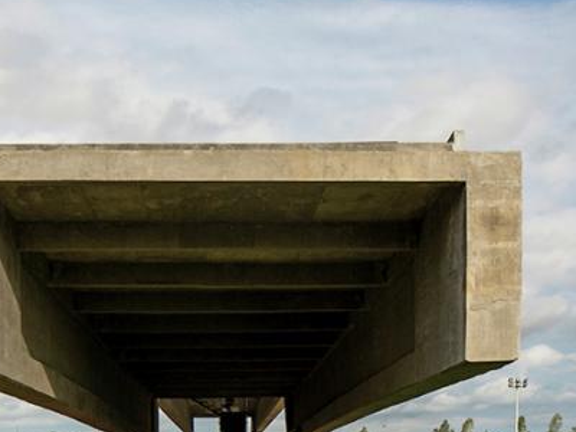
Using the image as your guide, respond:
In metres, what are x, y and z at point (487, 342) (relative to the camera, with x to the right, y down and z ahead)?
(3.53, 2.24, 16.88)

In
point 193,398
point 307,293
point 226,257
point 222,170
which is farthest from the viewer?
point 193,398

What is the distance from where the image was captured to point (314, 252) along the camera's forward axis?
20.4m

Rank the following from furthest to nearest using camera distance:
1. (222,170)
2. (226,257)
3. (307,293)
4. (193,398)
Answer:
1. (193,398)
2. (307,293)
3. (226,257)
4. (222,170)

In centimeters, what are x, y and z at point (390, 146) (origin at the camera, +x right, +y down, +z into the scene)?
(197, -134, 1833)

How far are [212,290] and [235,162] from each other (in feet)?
25.5

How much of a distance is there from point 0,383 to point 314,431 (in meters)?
31.3

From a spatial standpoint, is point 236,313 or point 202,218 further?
point 236,313

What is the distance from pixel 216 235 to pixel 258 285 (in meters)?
3.11

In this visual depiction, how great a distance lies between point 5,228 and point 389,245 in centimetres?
799

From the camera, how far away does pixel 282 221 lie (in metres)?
19.8

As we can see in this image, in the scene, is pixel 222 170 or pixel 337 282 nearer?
pixel 222 170

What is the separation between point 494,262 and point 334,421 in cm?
2458

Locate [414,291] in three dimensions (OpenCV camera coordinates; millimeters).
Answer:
(2765, 1671, 20858)

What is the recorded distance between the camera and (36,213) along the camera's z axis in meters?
19.0

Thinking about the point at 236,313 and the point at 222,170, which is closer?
the point at 222,170

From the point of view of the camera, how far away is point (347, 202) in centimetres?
1877

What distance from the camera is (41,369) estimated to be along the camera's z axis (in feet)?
70.4

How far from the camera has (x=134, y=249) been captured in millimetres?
19688

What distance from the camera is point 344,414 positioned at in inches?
1337

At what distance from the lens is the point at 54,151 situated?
16993mm

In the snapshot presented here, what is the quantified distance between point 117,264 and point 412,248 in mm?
7031

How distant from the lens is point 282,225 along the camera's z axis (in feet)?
65.8
